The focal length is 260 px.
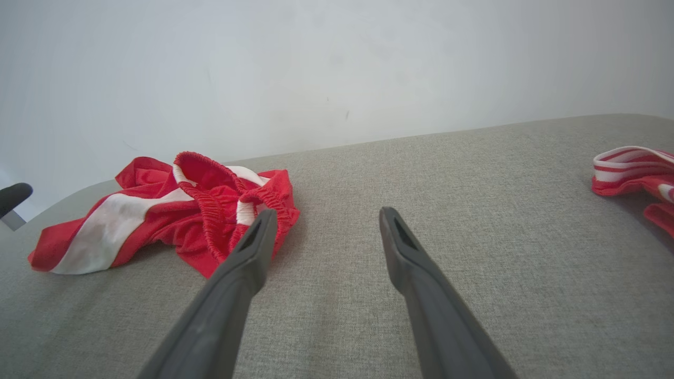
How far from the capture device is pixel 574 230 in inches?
6.61

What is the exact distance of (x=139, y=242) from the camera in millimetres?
225

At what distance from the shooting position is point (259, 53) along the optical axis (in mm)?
459

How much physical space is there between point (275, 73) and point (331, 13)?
13.9 centimetres

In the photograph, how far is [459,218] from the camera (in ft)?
0.648

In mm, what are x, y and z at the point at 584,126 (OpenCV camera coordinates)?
(292, -100, 292)

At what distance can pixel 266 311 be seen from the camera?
0.168m

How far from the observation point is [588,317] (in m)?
0.128

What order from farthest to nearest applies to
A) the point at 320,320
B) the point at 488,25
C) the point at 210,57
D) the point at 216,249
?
1. the point at 210,57
2. the point at 488,25
3. the point at 216,249
4. the point at 320,320

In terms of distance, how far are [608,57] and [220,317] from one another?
0.599 m

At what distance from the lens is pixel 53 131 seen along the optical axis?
2.109 ft

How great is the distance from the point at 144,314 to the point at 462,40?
20.66 inches

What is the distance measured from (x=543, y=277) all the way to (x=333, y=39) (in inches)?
17.58

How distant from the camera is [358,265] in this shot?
0.181 metres

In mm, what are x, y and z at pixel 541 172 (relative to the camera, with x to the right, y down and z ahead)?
(180, -33, 223)

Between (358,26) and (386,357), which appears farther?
(358,26)

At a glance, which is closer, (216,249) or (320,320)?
(320,320)

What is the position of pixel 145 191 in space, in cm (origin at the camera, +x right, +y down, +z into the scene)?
(-18.7, -1.8, 24.9)

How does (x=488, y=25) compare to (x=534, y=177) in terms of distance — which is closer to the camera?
(x=534, y=177)

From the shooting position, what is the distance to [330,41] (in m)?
0.430

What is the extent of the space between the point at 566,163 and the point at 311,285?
25.1 centimetres

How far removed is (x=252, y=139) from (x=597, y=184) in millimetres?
547

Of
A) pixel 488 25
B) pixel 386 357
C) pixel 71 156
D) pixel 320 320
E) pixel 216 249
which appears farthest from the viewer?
pixel 71 156
